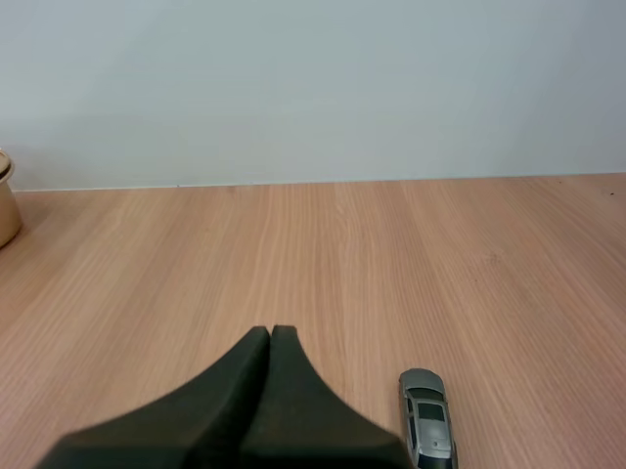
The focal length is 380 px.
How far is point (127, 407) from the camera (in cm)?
23.6
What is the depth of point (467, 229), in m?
0.388
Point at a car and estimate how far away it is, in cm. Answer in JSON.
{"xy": [431, 445], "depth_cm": 19.1}
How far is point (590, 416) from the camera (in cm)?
22.2
